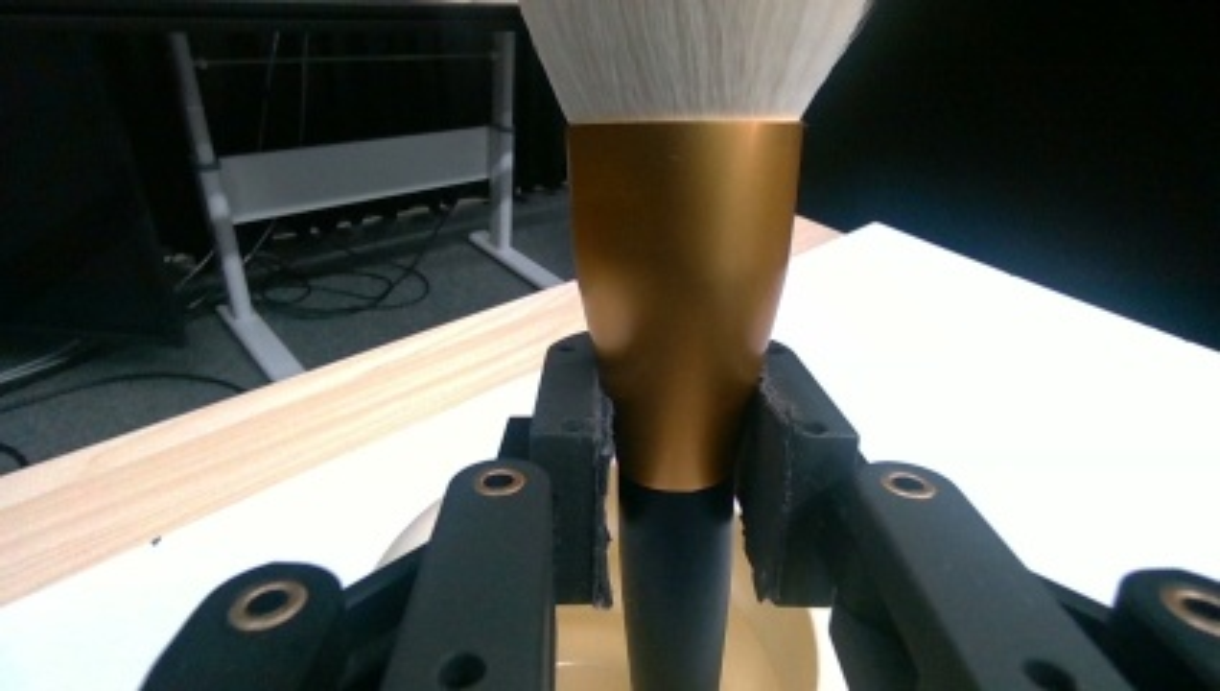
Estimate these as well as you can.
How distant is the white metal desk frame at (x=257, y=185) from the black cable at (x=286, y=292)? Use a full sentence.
A string stretched from the black cable at (x=286, y=292) to the white metal desk frame at (x=257, y=185) would measure 33.3 cm.
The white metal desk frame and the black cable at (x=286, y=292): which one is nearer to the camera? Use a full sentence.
In the depth comparison of the white metal desk frame and the black cable at (x=286, y=292), the closer one is the white metal desk frame.
